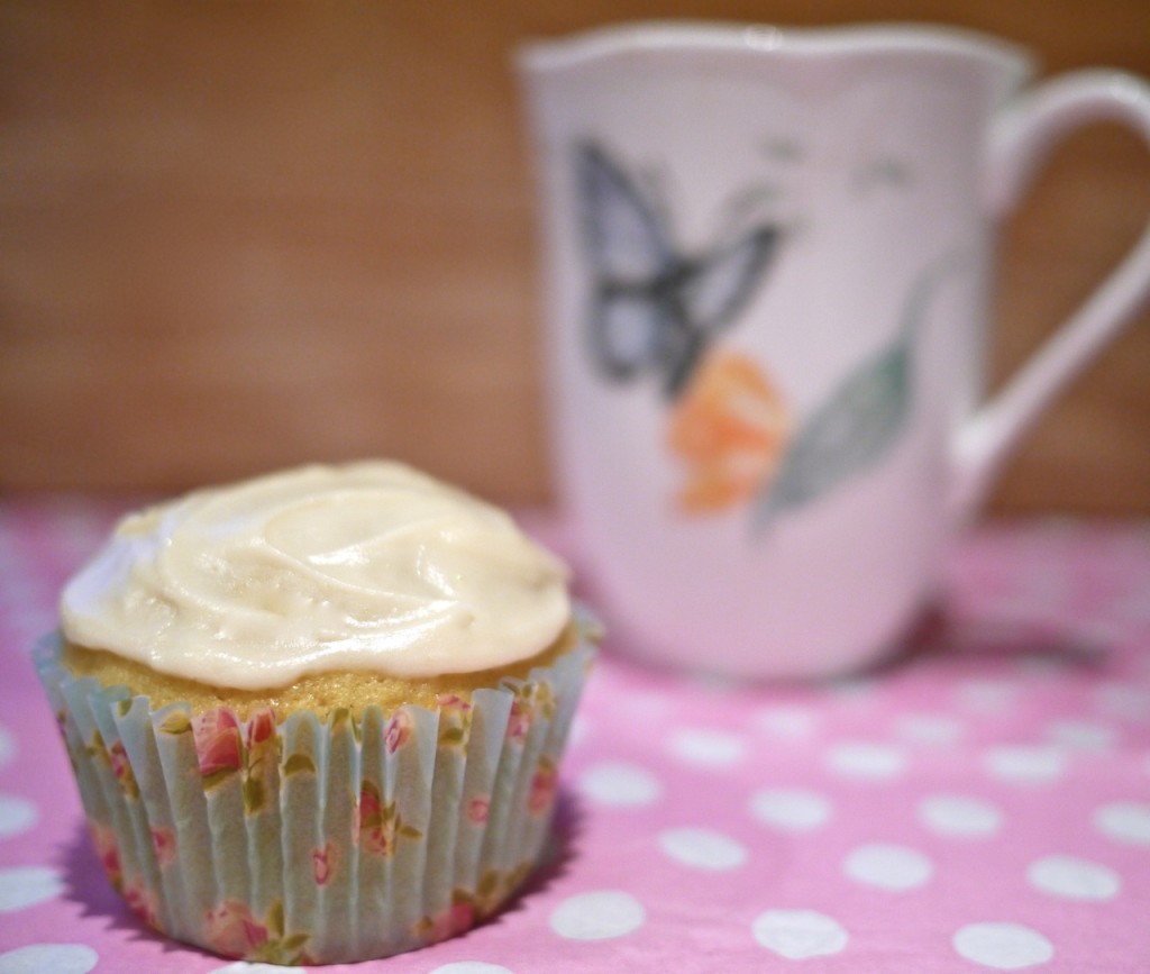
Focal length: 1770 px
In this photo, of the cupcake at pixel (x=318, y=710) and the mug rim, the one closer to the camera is the cupcake.
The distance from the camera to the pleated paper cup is 22.1 centimetres.
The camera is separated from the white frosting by 22.7 centimetres.
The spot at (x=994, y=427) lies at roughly 30.8 centimetres from the camera.
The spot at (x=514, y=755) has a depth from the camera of 23.3 centimetres.
